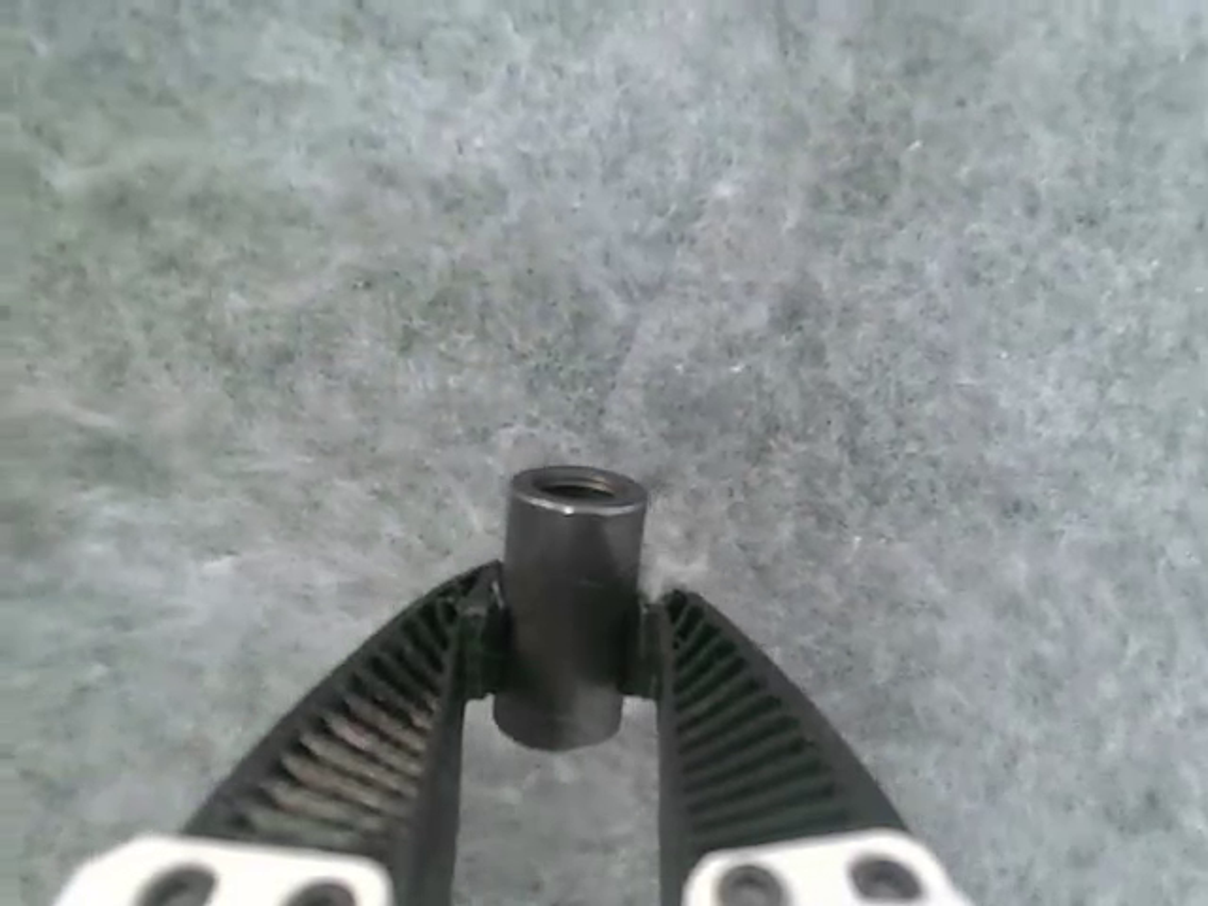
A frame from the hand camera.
How wide is the black sleeve, for grasping purposes?
About 0.019m.
Along whichever side is longest, how long is the black sleeve?
About 0.041m.
From where this photo was taken, how far away is the black sleeve?
About 0.116m.
